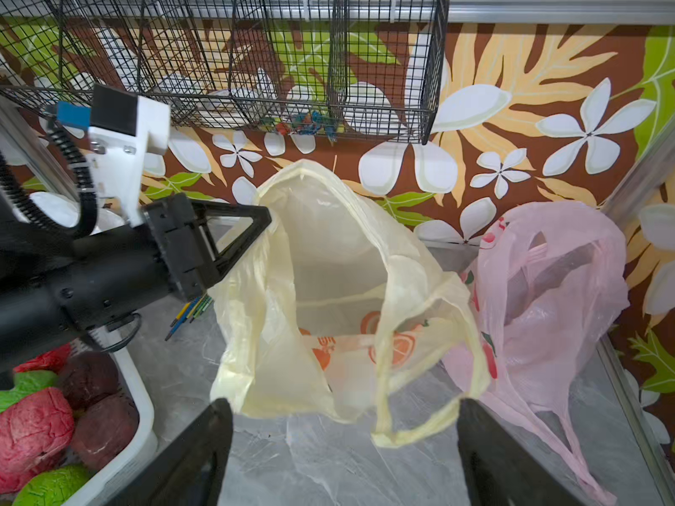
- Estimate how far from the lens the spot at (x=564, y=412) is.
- Depth: 33.4cm.
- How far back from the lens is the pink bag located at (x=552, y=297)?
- It's 41.8cm away.
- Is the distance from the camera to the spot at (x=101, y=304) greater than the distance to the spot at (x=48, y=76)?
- No.
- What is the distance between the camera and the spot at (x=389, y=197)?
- It's roughly 58.7cm from the lens.
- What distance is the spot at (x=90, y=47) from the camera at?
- Looks like 47.5cm.
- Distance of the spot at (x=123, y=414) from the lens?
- Approximately 35.2cm.
